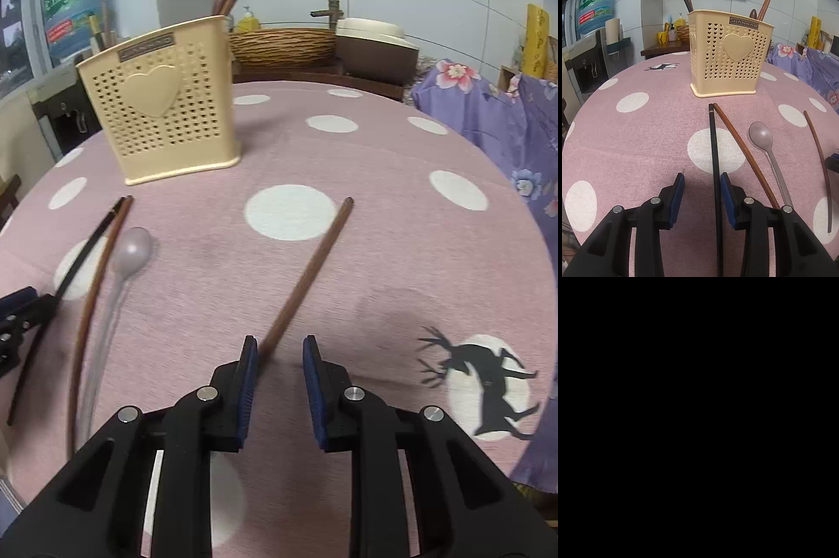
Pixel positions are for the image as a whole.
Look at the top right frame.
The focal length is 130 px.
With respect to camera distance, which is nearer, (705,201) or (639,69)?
(705,201)

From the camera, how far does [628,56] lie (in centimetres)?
72.2

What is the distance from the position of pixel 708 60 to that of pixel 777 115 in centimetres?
15.3

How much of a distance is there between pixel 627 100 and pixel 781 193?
301 mm

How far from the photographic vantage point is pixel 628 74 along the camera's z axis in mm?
339

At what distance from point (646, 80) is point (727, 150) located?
270 mm

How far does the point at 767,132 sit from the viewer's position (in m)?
0.16

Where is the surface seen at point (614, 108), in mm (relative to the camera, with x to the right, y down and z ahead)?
(-172, -62, 214)

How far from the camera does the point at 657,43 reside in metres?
0.83

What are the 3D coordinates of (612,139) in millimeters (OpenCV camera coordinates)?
(-129, 1, 162)

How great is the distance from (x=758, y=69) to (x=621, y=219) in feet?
0.93

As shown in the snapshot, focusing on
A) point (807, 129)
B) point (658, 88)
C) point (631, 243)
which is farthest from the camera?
point (658, 88)

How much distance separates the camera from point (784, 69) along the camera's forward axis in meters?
0.60

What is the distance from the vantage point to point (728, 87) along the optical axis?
0.23 metres

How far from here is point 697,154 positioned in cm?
15.0

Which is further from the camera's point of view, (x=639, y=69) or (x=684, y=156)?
(x=639, y=69)

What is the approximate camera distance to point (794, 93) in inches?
11.21

